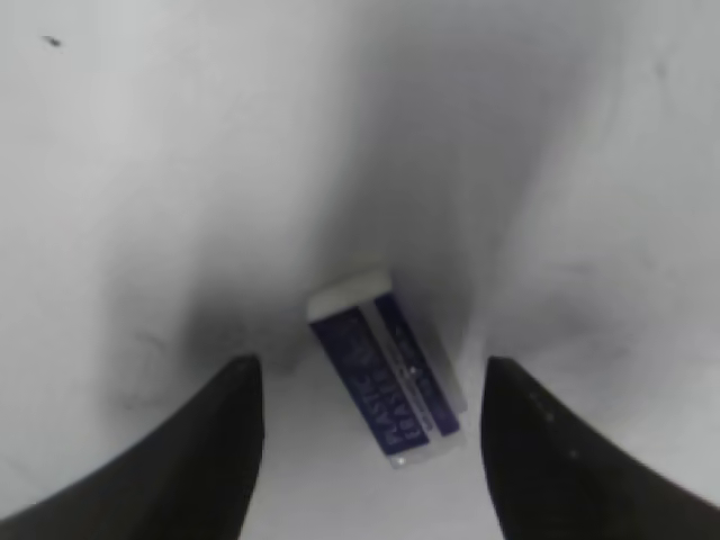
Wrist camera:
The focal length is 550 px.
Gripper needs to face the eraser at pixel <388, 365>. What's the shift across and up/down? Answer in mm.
About 4 mm to the right and 5 mm up.
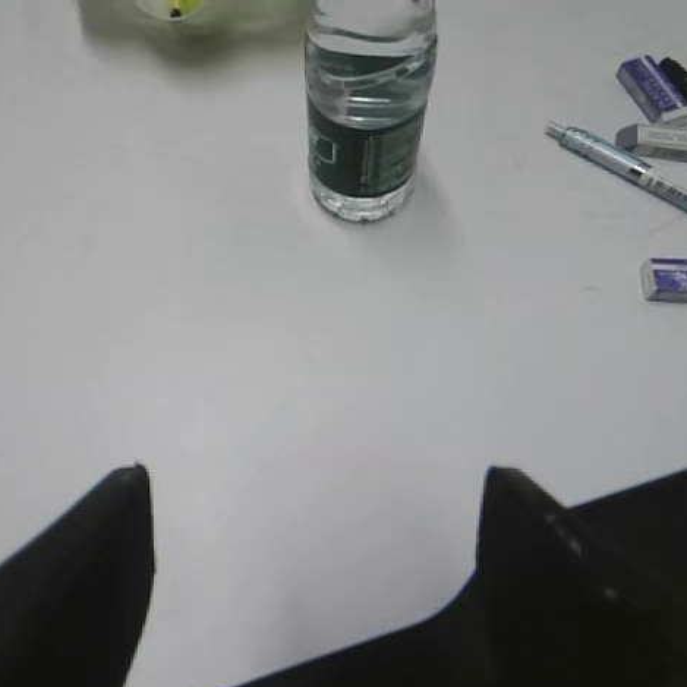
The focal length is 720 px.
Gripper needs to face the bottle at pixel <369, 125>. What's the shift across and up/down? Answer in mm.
About 29 mm to the right and 39 mm up.
